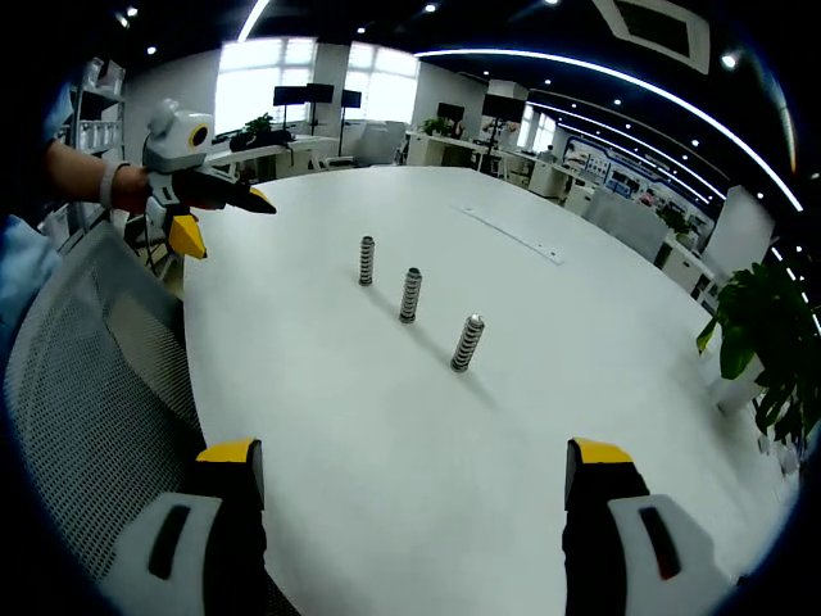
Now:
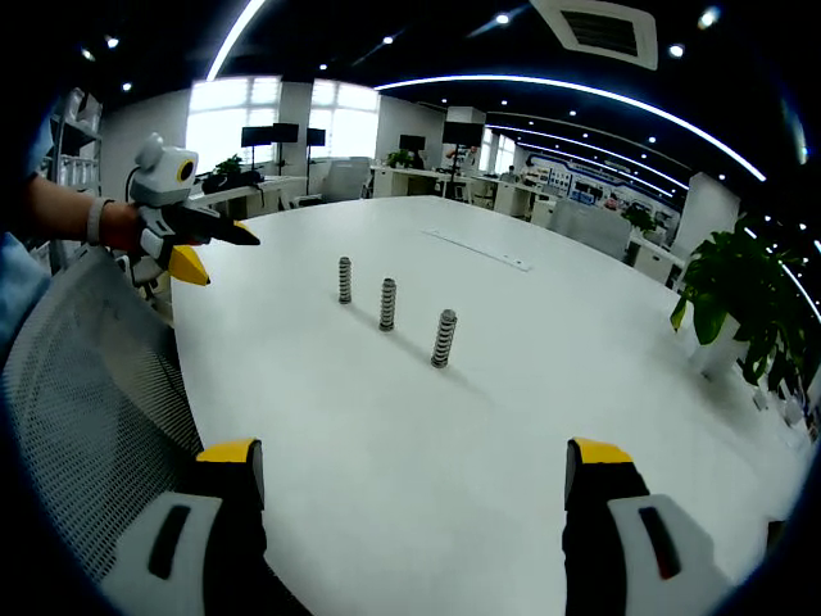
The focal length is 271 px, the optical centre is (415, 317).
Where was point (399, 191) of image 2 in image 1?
[433, 160]
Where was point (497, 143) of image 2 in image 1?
[537, 120]
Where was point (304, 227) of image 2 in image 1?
[330, 194]
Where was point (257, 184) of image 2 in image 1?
[287, 143]
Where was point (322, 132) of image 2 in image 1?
[358, 95]
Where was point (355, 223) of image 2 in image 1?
[385, 193]
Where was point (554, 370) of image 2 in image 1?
[575, 385]
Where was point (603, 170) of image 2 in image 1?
[642, 163]
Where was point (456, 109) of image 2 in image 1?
[497, 83]
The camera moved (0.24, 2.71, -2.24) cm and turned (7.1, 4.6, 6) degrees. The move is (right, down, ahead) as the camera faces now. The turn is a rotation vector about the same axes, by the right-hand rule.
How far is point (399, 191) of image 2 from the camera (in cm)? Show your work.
In image 1: (433, 160)
Lens distortion: too large to triangulate
Depth ≈ 376.8 cm
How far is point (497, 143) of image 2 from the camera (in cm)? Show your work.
In image 1: (537, 120)
Lens distortion: too large to triangulate
Depth ≈ 580.5 cm
